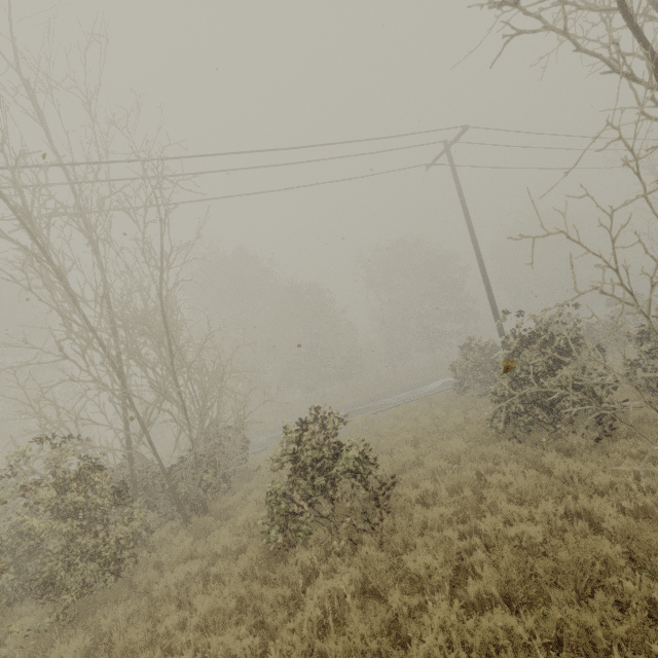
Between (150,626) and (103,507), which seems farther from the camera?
(103,507)

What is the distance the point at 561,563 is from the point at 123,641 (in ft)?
22.1

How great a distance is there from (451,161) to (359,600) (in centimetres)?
1637

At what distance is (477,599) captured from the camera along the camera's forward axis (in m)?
4.69

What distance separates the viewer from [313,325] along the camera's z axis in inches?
1282

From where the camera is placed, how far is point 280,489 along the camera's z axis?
7117 millimetres

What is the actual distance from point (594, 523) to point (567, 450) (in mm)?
2991

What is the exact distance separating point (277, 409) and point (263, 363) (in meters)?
4.75

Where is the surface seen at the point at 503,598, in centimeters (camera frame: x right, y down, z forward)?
(246, 382, 465)

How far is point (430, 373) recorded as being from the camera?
33.2 m

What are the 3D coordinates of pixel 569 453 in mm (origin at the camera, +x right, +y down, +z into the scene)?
(6180, 3215, 8469)

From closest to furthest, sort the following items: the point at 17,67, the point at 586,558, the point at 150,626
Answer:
the point at 586,558, the point at 150,626, the point at 17,67

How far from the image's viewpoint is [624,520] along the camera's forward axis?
4.77 metres

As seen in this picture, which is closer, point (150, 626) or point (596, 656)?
point (596, 656)

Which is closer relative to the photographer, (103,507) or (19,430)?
(103,507)

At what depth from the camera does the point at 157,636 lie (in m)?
5.29

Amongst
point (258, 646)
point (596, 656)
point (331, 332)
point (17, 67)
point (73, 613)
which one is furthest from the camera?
point (331, 332)

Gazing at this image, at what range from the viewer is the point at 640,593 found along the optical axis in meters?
3.91

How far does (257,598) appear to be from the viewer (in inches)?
229

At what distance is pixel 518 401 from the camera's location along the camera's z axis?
968 centimetres
